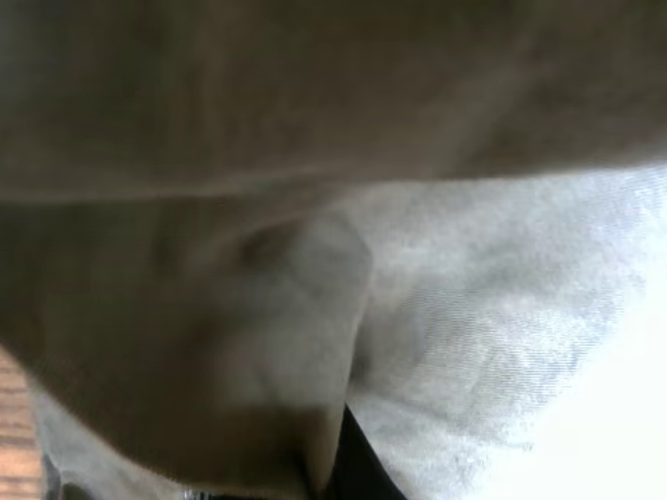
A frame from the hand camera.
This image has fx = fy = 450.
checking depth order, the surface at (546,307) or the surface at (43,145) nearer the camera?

surface at (43,145)

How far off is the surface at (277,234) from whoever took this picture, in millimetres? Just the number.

91

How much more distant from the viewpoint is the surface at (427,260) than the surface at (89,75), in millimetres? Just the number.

24

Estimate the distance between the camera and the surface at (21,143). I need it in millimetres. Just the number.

77

